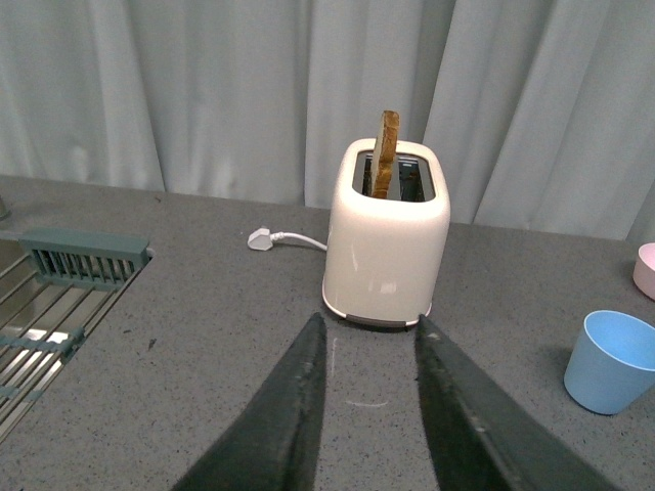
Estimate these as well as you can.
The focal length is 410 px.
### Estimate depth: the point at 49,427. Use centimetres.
36.7 cm.

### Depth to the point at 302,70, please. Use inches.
24.9 in.

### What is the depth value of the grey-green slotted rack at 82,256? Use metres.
0.620 m.

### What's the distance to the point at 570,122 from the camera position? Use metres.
0.613 m.

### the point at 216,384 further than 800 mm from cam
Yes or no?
No.

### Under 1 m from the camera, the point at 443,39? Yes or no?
Yes.

